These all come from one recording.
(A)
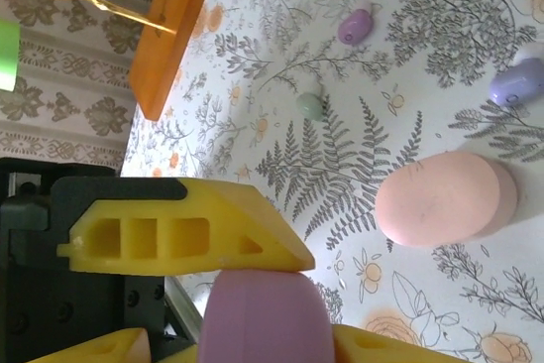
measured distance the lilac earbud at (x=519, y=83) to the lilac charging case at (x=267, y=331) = 16.1 cm.
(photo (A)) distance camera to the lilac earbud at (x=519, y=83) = 16.1 cm.
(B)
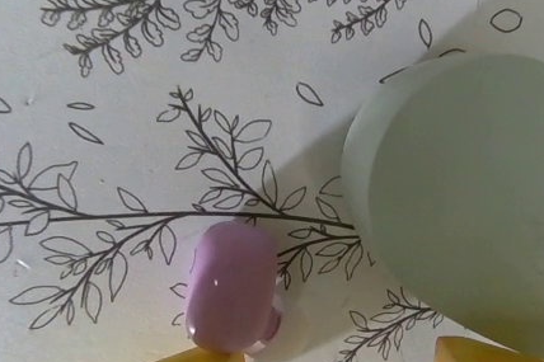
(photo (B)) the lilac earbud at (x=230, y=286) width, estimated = 1.5 cm.
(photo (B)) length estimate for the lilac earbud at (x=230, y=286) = 2.3 cm.
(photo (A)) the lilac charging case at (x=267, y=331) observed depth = 7.6 cm.
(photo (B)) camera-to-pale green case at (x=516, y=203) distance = 7.1 cm.
